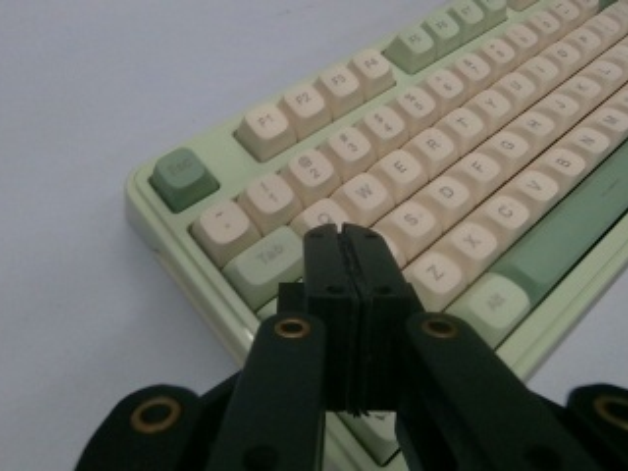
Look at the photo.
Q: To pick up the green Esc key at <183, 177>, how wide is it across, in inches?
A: 0.8 inches
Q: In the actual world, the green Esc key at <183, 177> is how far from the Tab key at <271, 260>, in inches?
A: 1.7 inches
